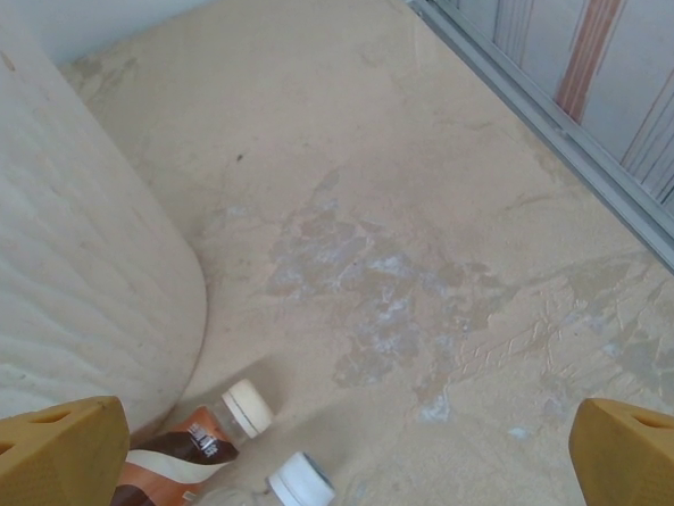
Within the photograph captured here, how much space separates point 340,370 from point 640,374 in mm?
177

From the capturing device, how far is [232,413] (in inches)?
9.93

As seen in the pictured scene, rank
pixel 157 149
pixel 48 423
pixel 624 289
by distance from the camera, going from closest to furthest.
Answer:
pixel 48 423, pixel 624 289, pixel 157 149

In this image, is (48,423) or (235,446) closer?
(48,423)

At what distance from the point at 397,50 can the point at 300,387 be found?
1.049ft

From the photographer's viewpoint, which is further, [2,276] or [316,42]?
[316,42]

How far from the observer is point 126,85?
47.3 cm

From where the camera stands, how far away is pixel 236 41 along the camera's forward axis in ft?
1.56

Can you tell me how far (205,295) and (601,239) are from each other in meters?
0.28

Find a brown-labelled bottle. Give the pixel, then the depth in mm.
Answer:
(183,459), 238 mm

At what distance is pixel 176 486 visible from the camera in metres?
0.23

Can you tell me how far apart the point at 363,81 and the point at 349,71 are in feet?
0.07

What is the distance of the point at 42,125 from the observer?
17.3 cm

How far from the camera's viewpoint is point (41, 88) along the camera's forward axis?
17.6 centimetres

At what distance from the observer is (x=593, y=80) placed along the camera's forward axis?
36.1 centimetres

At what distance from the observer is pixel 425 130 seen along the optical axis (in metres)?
0.37

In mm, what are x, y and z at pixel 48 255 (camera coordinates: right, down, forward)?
(-113, 1, 176)

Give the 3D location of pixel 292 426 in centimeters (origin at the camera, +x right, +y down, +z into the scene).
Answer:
(-2.7, 10.7, 27.5)
